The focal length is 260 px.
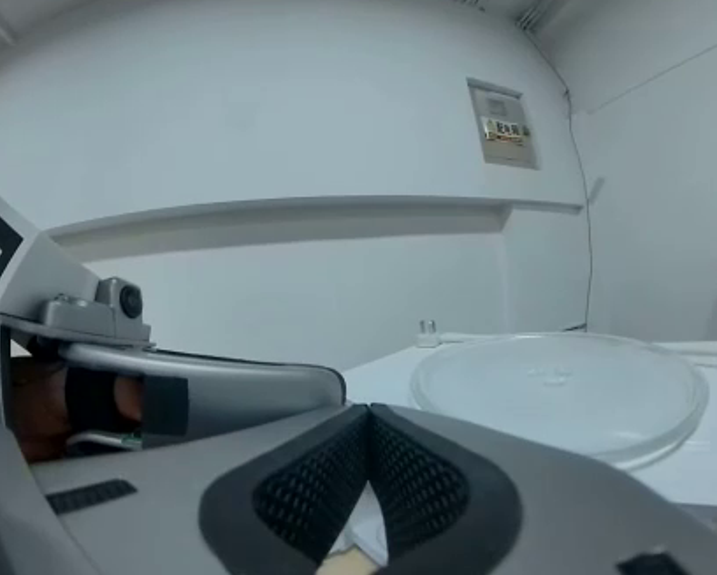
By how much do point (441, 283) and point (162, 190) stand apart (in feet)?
4.37

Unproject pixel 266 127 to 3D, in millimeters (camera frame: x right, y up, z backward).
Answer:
(-397, 670, -988)

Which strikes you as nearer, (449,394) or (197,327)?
(449,394)

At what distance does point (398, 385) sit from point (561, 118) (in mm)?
2116

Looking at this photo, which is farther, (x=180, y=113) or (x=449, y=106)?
(x=449, y=106)

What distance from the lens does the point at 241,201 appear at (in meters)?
0.98

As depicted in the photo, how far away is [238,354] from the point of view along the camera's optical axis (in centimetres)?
110.1

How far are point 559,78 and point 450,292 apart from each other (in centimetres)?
184.0

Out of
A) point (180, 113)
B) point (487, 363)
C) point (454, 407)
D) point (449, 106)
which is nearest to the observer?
point (454, 407)

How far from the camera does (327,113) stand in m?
1.04

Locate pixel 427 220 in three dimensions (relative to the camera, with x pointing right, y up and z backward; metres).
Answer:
(0.350, 0.338, -1.286)

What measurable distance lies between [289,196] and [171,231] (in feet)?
1.84

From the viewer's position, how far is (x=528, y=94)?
128.3 cm

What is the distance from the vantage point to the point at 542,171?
128.9 cm

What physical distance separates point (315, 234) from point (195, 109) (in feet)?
2.55

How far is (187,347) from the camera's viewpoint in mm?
1050

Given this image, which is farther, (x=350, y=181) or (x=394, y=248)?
(x=394, y=248)

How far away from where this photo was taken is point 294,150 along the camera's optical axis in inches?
39.95

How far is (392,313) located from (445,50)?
1.54 m

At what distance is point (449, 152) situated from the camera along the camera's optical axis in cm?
116.2

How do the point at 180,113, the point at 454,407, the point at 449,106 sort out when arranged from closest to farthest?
the point at 454,407
the point at 180,113
the point at 449,106

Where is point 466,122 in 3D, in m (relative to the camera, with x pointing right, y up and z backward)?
(0.563, 0.868, -1.185)

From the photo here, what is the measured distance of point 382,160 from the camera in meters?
1.09
